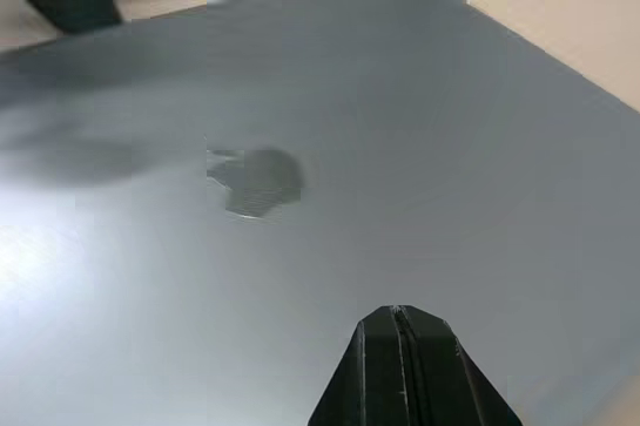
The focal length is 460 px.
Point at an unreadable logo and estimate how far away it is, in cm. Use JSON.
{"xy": [254, 183], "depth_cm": 15.1}
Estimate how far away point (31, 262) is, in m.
0.125
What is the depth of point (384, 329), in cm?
8.0
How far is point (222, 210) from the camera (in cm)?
14.3
